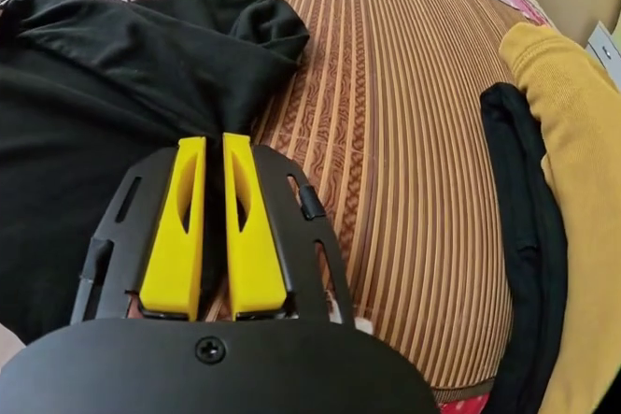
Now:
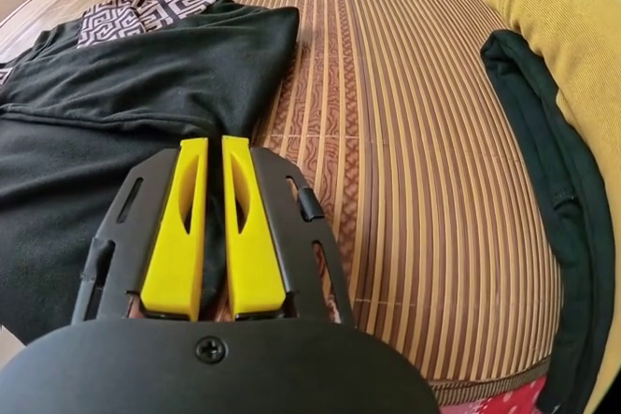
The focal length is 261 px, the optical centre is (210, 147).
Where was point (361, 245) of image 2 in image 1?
[356, 254]
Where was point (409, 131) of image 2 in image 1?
[407, 154]
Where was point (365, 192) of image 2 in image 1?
[364, 205]
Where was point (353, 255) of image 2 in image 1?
[348, 263]
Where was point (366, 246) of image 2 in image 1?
[360, 256]
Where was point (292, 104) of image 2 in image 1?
[303, 105]
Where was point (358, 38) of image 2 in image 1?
[370, 52]
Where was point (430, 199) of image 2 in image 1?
[417, 221]
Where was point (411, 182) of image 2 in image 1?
[403, 203]
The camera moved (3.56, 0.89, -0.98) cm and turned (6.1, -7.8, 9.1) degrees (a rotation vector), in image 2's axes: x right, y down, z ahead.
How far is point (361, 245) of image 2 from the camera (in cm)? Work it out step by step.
Match in image 1: (356, 254)
Lens distortion: too large to triangulate
Depth by eye ≈ 13.7 cm
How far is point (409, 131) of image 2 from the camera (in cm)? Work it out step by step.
Match in image 1: (407, 154)
Lens distortion: too large to triangulate
Depth by eye ≈ 17.3 cm
